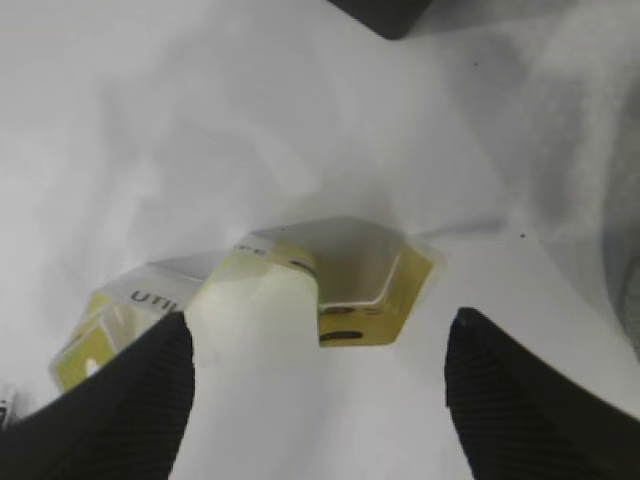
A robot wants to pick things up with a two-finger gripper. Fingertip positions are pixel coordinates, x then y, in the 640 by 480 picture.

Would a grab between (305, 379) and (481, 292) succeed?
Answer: No

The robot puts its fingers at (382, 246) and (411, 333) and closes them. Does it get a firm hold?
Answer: Yes

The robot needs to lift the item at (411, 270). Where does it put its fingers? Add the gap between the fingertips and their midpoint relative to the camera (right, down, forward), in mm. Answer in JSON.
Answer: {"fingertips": [[283, 332], [465, 253]], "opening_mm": 64, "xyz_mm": [16, 23, 158]}

